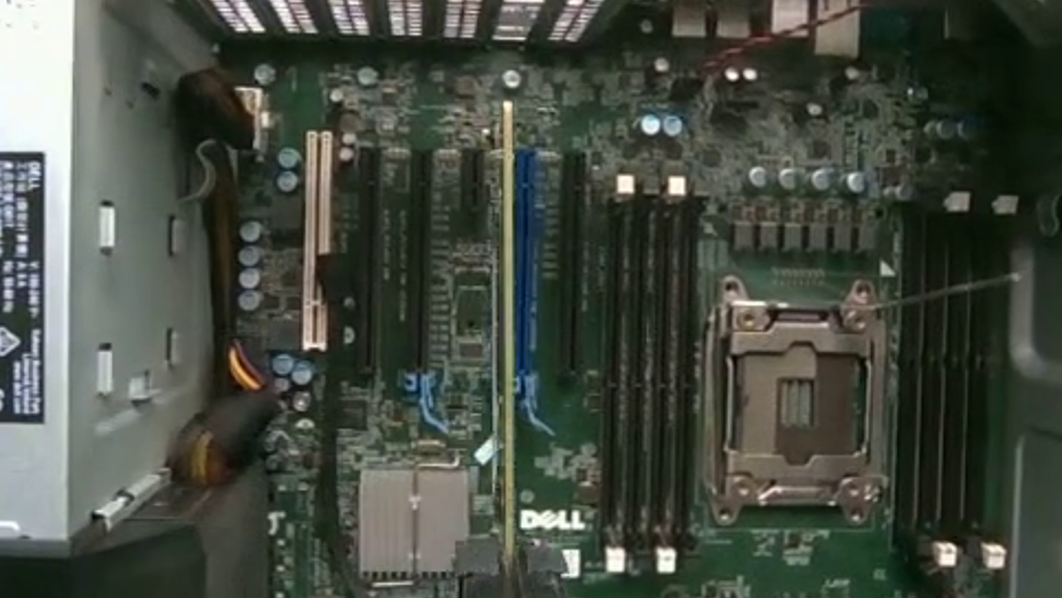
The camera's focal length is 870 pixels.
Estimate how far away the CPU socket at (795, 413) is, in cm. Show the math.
Physical span ≈ 8.2 cm
Endpoints: (795, 306), (795, 504)
Span in the image = 504 - 306 = 198 px
Depth = focal length × physical span / span in the image = 870 × 8.2 / 198 = 36.0 cm
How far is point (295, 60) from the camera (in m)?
0.350
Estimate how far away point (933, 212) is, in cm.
34.9
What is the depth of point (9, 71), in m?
0.203
